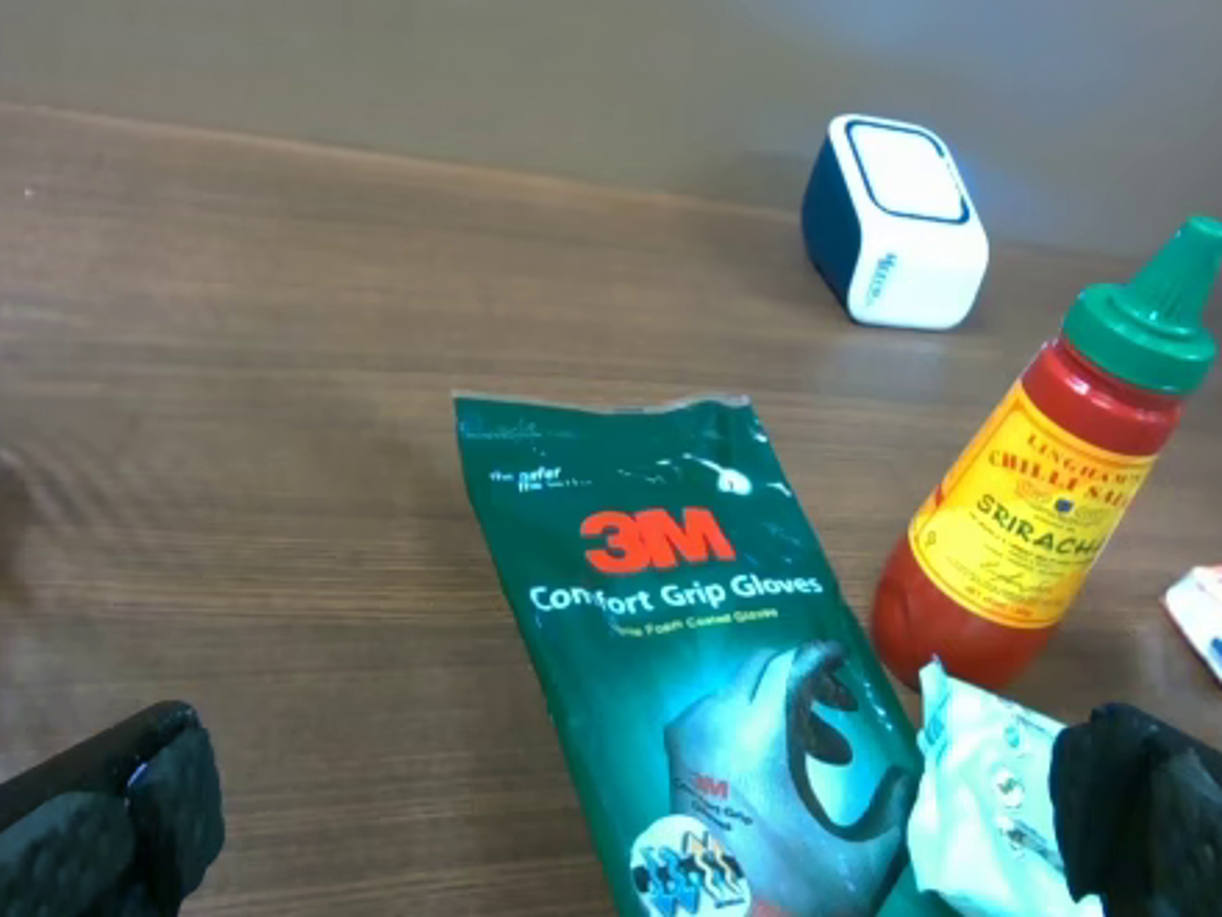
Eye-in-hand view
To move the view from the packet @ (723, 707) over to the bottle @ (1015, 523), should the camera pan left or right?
right
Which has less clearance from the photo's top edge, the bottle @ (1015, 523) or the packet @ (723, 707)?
the bottle
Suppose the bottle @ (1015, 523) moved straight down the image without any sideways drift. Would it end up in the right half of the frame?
yes
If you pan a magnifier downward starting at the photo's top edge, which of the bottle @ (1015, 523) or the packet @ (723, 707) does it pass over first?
the bottle
